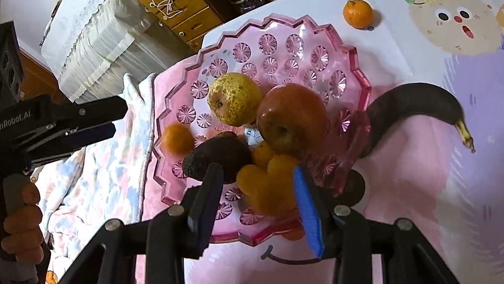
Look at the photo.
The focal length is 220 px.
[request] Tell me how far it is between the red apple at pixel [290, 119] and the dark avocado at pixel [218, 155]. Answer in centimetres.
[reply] 9.0 centimetres.
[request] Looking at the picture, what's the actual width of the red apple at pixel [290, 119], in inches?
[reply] 2.8 inches.
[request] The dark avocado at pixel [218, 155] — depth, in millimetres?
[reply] 227 millimetres.
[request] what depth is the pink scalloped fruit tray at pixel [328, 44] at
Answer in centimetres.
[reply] 22.0 centimetres.
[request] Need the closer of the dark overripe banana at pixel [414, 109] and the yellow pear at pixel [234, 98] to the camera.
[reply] The dark overripe banana.
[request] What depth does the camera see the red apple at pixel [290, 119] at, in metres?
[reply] 0.186 metres.
